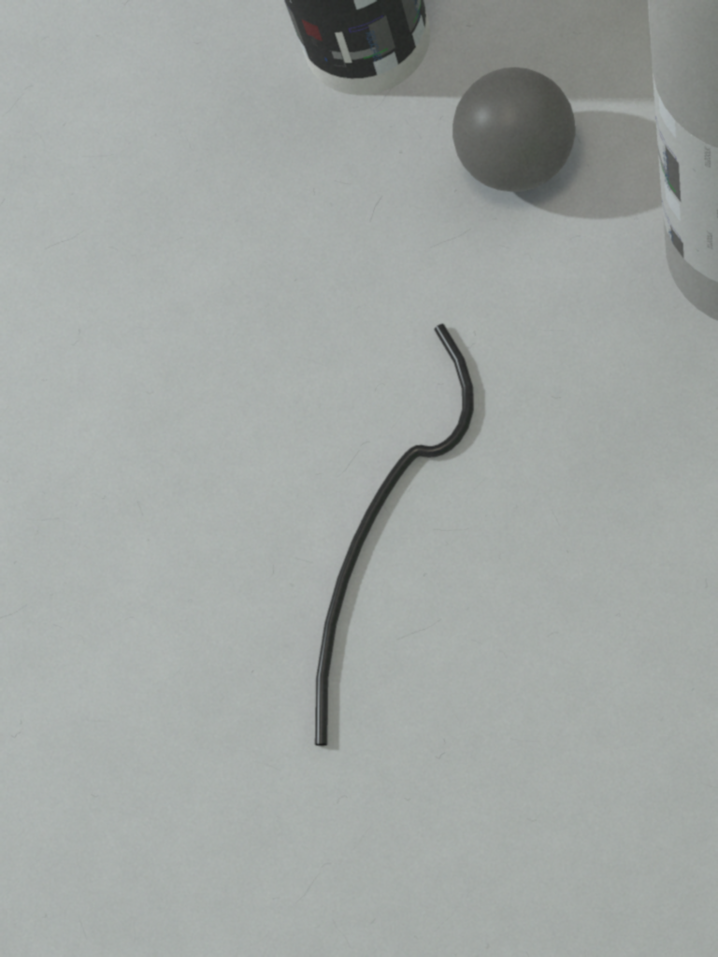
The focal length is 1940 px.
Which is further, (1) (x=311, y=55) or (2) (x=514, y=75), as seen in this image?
(1) (x=311, y=55)

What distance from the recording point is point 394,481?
87.3 centimetres

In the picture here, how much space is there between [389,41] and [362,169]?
62mm

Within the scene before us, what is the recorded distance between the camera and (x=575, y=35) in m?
0.943

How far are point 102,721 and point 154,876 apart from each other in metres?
0.074

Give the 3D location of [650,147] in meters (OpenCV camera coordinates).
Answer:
(0.137, -0.156, 0.914)

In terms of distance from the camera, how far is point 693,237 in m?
0.818

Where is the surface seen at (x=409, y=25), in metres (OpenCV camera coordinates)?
(0.024, -0.215, 0.921)

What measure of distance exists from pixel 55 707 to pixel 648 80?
1.327 feet

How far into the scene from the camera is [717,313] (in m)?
0.870

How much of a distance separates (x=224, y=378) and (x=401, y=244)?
0.105m

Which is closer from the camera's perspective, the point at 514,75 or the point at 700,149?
the point at 700,149

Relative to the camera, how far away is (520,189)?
895 millimetres

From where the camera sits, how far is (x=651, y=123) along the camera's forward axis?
91.9 centimetres

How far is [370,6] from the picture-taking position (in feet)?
2.913

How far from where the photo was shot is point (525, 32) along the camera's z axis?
0.949m

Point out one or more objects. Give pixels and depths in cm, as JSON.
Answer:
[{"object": "ball", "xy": [513, 129], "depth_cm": 87.0}]

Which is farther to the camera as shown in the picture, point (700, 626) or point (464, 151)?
point (464, 151)
